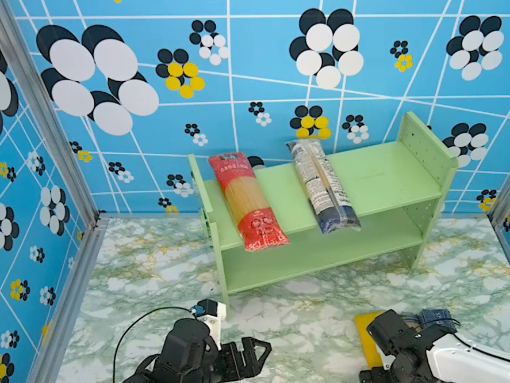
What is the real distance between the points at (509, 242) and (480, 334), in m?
0.375
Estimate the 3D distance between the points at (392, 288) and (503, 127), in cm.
48.5
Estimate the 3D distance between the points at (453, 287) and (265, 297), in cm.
47.8
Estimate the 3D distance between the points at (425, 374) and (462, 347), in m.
0.083
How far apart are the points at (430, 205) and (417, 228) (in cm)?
12.8
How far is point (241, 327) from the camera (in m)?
0.999
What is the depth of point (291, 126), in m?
1.052
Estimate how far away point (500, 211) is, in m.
1.215
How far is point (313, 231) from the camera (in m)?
0.834
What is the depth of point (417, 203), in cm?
88.4
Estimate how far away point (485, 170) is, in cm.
113.5
